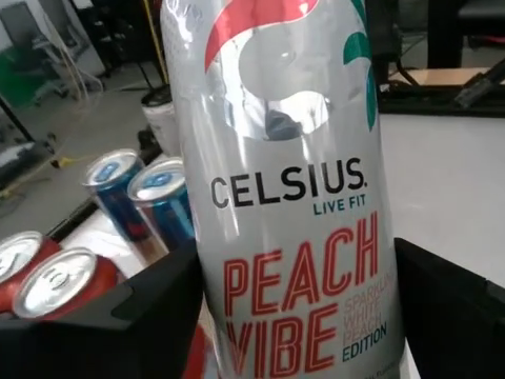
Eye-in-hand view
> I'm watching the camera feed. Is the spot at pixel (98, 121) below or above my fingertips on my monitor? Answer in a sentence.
In the image, the spot at pixel (98, 121) is above the fingertips.
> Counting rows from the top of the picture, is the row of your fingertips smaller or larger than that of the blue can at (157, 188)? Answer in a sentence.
The row number is larger for the fingertips.
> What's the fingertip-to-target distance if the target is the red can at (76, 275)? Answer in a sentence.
The Euclidean distance from the gripper fingertips to the red can at (76, 275) is 17.2 centimetres.
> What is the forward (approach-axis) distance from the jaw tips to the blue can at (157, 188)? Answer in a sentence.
The fingertips would come level with the blue can at (157, 188) after a forward move of 14.2 centimetres.
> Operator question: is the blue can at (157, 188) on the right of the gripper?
No
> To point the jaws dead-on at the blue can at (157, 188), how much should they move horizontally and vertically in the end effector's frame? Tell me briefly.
It's 8.6 centimetres to the left and 2.8 centimetres down.
